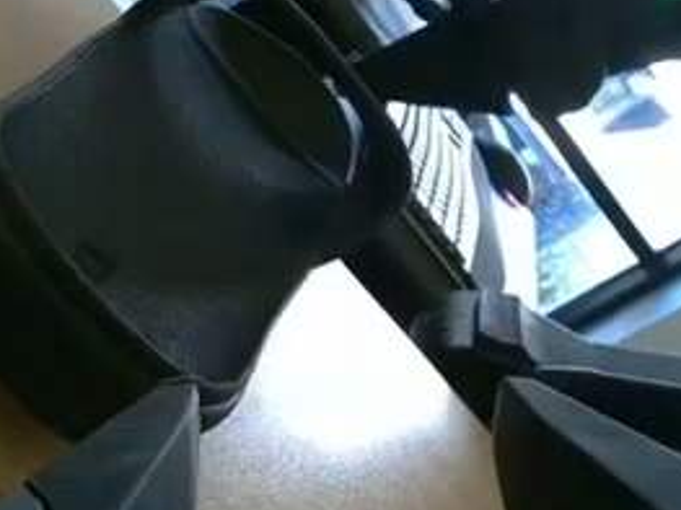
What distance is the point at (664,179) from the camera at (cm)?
about 290.2 cm
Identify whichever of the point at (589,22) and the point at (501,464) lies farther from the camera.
the point at (589,22)
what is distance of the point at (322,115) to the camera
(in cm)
about 23.9 cm
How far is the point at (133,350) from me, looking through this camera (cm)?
about 14.6 cm
